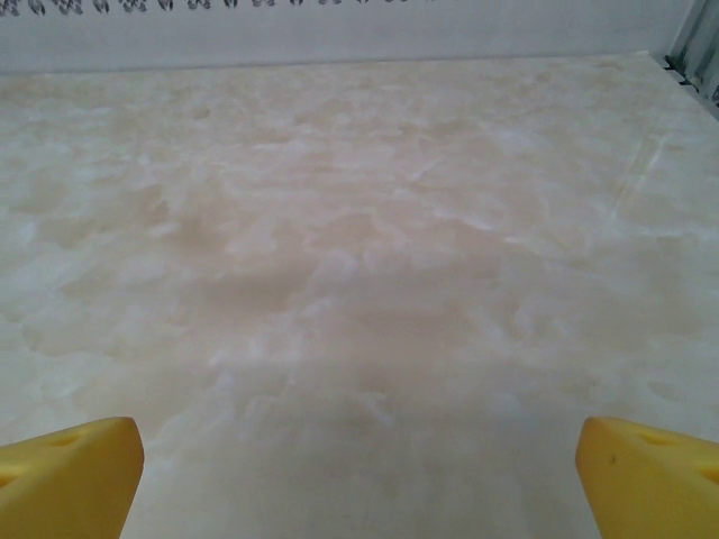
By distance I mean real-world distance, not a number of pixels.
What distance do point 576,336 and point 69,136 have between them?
0.361 meters

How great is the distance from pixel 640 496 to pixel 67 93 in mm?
460

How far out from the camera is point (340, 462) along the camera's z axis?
160 millimetres

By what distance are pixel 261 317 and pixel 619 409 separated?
15.4 cm

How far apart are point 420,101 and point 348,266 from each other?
7.10 inches

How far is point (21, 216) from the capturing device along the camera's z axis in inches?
10.34

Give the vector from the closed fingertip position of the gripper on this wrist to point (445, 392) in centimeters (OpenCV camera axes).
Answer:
(3.4, 1.2, 8.4)

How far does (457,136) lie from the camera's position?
304mm

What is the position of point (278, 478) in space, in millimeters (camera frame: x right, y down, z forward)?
(-29, 73, 157)

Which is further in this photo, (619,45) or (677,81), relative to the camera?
(619,45)

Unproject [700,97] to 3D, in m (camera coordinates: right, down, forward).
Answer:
(0.289, -0.150, 0.371)

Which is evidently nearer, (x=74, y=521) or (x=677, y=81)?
(x=74, y=521)

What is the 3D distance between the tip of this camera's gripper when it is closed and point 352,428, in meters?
0.079

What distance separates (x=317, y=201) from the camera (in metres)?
0.262

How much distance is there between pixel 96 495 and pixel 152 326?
0.446 feet

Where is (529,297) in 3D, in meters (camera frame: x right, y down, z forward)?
(0.080, 0.011, 0.208)

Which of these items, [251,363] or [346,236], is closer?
[251,363]

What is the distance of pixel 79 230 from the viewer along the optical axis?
0.824 ft

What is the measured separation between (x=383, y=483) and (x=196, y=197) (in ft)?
0.649

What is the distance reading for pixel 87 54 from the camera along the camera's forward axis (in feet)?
1.393

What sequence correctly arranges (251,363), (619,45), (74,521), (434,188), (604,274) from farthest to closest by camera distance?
1. (619,45)
2. (434,188)
3. (604,274)
4. (251,363)
5. (74,521)

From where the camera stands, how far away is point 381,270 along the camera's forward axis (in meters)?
0.223

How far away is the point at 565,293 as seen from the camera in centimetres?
20.9

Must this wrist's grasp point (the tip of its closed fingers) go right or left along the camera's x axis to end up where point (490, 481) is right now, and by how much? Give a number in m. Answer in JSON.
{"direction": "right", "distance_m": 0.045}

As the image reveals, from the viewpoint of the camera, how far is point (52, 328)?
0.674 feet

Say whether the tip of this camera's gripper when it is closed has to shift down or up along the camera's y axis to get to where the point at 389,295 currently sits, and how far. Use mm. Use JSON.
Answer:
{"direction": "up", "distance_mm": 25}

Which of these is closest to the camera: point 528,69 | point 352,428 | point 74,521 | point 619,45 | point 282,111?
point 74,521
